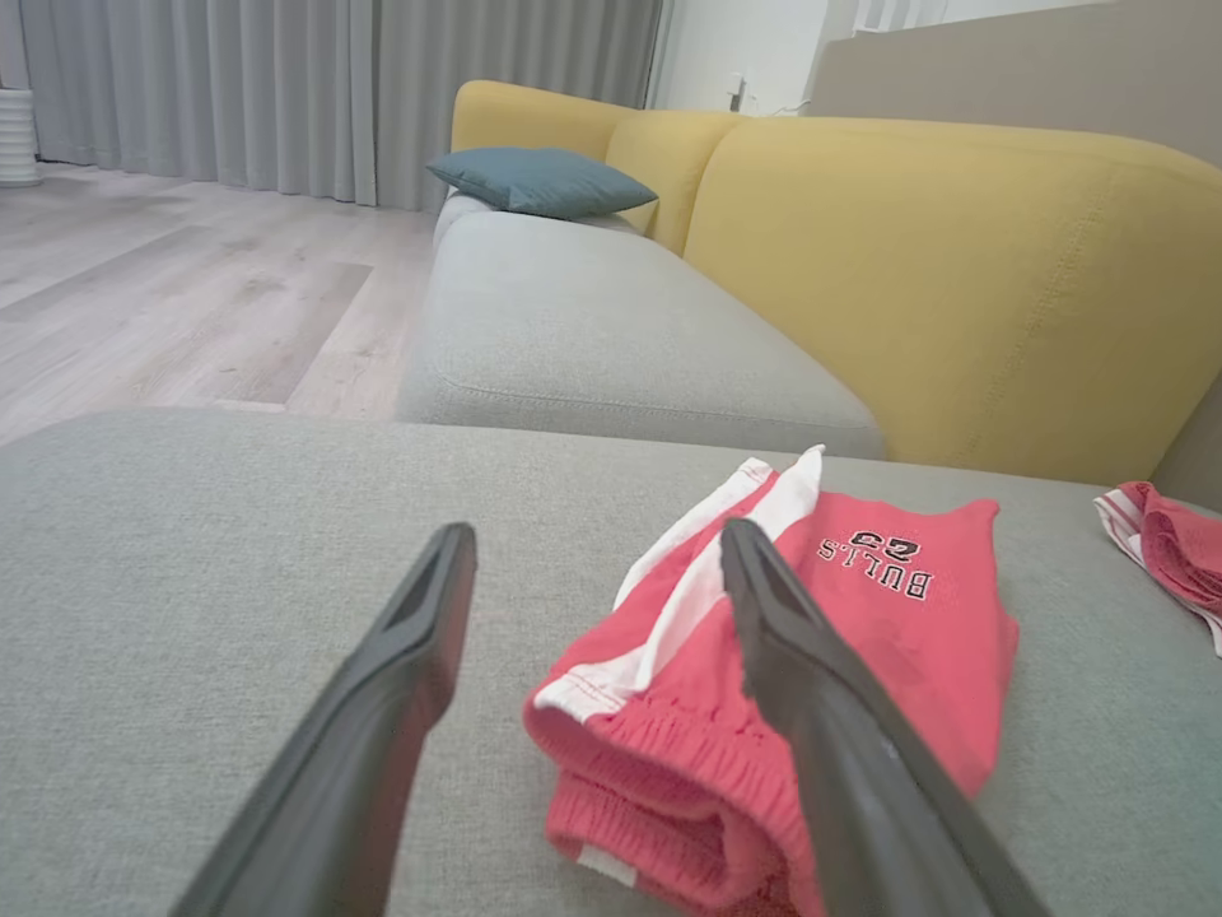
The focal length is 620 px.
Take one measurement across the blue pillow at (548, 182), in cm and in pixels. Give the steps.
Physical size ≈ 64.6 cm
Endpoints: (431, 164), (657, 200)
Size in pixels = √((657 − 431)² + (200 − 164)²) = 229 px
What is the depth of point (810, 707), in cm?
7.4
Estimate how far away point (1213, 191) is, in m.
0.582
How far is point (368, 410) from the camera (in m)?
1.253
